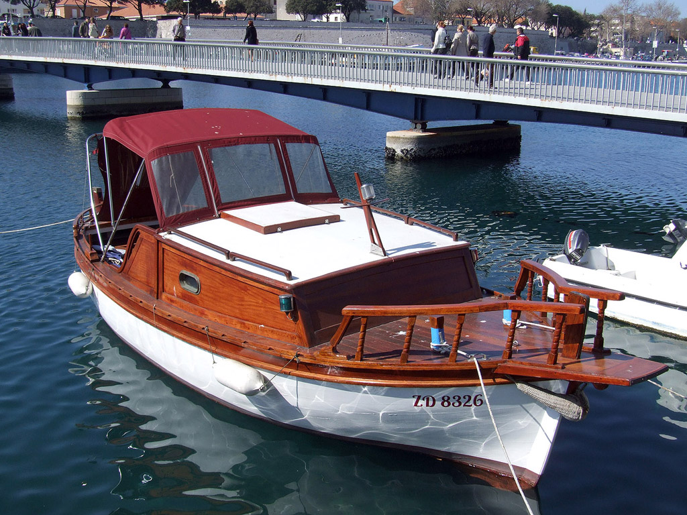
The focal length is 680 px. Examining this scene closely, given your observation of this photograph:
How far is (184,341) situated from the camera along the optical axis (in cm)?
894

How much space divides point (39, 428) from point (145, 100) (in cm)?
3699

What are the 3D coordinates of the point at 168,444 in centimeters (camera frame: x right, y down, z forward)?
(-227, 241, 883)

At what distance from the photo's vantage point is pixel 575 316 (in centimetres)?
670

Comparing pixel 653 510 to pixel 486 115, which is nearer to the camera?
pixel 653 510

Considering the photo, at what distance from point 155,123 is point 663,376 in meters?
8.97

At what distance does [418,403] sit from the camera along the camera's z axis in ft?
24.2

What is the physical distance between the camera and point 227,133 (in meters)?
10.4

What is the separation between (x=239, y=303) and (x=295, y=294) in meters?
0.97

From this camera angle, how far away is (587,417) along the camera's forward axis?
9.51 meters

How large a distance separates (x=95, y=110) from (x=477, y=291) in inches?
1470

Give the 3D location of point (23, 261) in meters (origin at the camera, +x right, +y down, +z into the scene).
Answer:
(-7.28, 0.08, 15.55)

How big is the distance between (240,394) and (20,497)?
8.93 ft

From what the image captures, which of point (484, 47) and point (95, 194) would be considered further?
point (484, 47)

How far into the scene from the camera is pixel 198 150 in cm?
991

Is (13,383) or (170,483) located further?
(13,383)

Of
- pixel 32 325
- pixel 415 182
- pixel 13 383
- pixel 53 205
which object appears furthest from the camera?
pixel 415 182

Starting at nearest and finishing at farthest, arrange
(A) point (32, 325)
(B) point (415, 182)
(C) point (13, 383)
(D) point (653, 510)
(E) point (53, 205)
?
(D) point (653, 510) < (C) point (13, 383) < (A) point (32, 325) < (E) point (53, 205) < (B) point (415, 182)

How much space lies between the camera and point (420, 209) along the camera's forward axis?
2120cm

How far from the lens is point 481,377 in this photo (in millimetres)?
6996

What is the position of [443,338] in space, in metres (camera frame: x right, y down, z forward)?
(1.10, 0.90, 7.55)

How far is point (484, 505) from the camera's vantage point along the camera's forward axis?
762 centimetres

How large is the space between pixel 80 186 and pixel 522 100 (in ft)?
50.0
